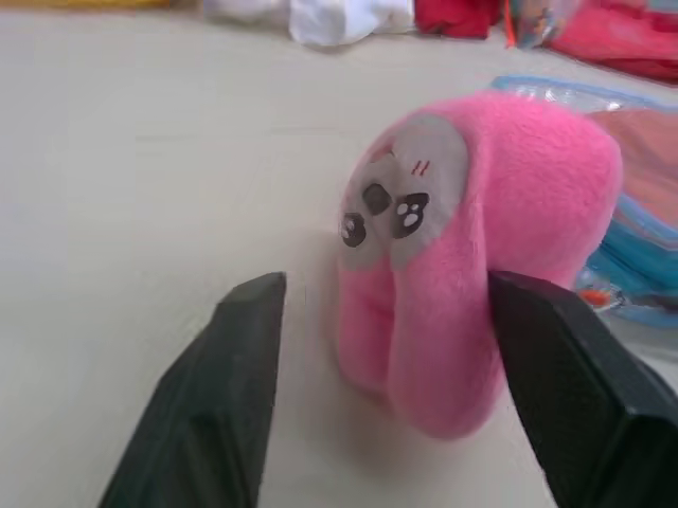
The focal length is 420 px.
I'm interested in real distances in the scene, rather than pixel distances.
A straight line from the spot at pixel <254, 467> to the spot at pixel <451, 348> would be 1.9 in long.
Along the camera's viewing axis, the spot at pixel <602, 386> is 2.4 in out.
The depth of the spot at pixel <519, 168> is 3.7 in.
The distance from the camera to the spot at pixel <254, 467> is 2.8 in.
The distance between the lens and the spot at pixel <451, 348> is 3.7 in.
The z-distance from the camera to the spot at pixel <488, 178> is 3.7 in.
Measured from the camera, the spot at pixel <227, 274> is 6.7 in away.
